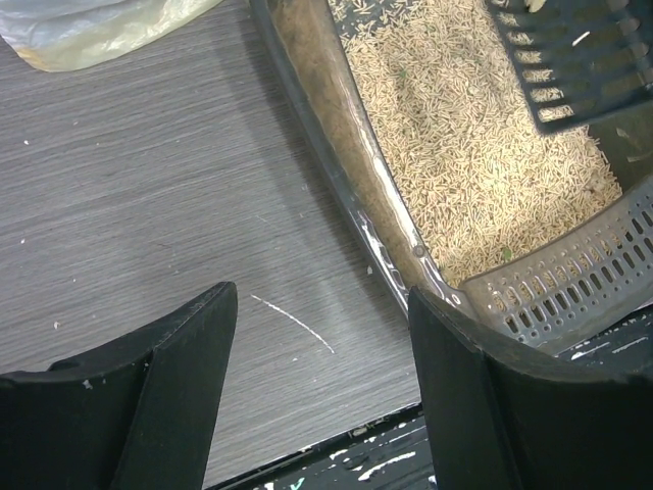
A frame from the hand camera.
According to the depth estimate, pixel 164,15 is 29.9 centimeters from the camera.
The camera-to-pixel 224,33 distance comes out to 31.7 centimeters.
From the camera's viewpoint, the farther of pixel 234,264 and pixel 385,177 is pixel 234,264.
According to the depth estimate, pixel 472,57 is 33.9 centimeters from the camera.
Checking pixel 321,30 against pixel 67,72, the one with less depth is pixel 321,30.
